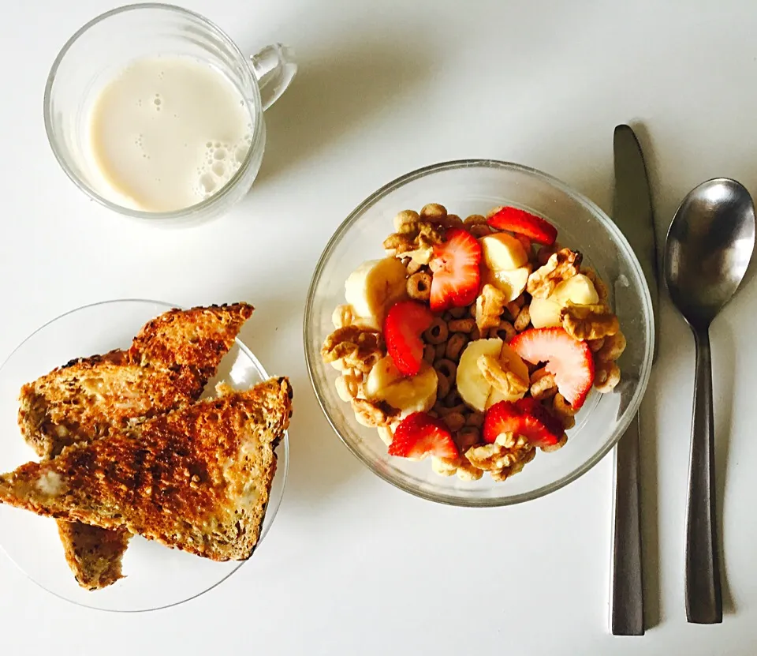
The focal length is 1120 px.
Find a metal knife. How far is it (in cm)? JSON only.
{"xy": [629, 441], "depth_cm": 50.3}
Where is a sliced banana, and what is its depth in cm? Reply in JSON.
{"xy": [376, 289], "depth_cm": 46.7}
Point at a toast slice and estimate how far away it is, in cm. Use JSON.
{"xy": [122, 405], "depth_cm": 50.5}
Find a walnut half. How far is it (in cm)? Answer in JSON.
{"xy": [354, 347], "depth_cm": 45.8}
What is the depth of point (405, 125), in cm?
52.1
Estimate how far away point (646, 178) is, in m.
0.512
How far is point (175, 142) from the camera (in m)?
0.502
